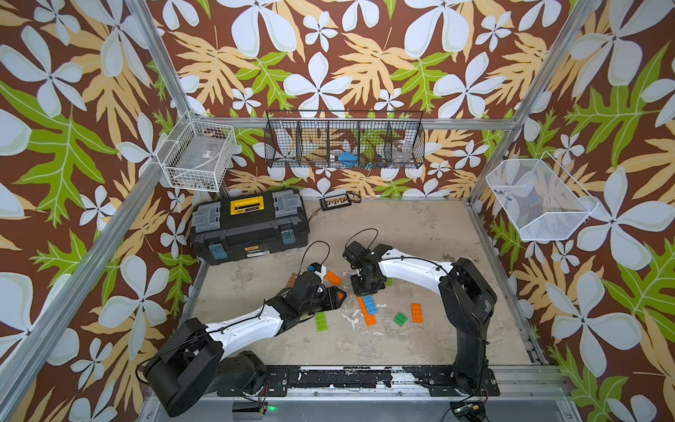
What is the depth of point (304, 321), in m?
0.754
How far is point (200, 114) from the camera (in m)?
0.940
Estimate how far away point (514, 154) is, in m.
0.991
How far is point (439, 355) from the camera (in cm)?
81.5
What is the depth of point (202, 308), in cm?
90.9
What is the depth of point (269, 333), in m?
0.587
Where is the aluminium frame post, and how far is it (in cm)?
(514, 131), 95.9 cm
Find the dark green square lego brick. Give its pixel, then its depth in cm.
(399, 318), 86.4 cm
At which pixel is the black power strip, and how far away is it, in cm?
(327, 203), 120.0 cm
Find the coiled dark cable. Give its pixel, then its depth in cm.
(360, 200), 122.9 cm
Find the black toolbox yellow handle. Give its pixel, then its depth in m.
(237, 225), 0.909 m
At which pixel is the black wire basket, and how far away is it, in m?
(341, 139), 0.990 m
